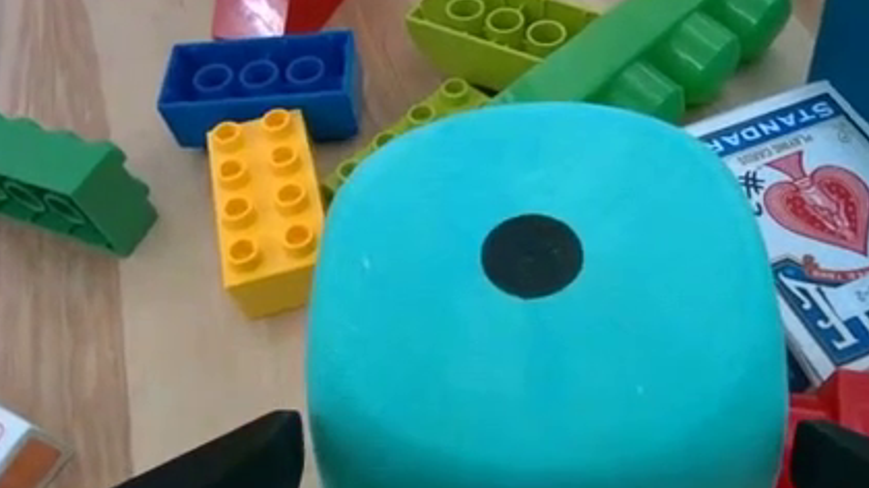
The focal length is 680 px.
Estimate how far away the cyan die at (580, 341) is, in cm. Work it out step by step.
Real size ≈ 7.0 cm
Endpoints: (309, 341), (783, 341)
Size in the image = 783 − 309 = 474 px
Distance from the camera = focal length × real size ÷ size in the image = 680 × 7.0 ÷ 474 = 10.0 cm
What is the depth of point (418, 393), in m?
0.09
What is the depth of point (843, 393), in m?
0.15
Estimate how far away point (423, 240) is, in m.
0.10
